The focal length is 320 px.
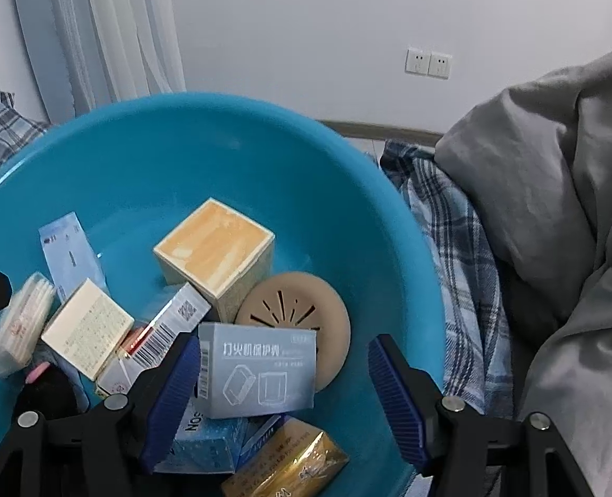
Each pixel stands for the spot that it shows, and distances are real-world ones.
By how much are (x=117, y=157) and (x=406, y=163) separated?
0.26 meters

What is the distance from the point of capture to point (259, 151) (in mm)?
234

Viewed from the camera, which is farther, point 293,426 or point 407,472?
point 293,426

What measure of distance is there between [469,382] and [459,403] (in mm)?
94

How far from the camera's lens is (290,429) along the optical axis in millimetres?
131

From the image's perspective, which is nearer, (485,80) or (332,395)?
(332,395)

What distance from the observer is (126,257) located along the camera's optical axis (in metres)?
0.24

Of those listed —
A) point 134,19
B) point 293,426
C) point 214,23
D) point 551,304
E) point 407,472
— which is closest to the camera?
point 407,472

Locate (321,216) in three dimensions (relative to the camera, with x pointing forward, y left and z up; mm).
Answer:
(217, -10, 22)

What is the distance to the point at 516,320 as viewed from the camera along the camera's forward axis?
0.622ft

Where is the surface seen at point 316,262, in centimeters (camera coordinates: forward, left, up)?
(22.4, -0.7, -0.9)

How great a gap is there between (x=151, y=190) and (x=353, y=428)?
0.787 ft

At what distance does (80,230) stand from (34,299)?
0.08 meters

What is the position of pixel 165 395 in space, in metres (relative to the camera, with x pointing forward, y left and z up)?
(0.076, 0.038, -0.040)

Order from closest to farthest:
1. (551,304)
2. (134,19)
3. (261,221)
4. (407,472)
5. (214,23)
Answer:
1. (407,472)
2. (551,304)
3. (261,221)
4. (134,19)
5. (214,23)

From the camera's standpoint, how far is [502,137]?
189 millimetres

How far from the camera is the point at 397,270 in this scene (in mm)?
163

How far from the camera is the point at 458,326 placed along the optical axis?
0.527 feet

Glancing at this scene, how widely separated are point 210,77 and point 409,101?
759 millimetres

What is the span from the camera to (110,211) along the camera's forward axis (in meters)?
0.25

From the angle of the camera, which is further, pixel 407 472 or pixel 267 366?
pixel 267 366

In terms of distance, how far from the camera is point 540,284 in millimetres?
178

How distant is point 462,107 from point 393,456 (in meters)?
1.32
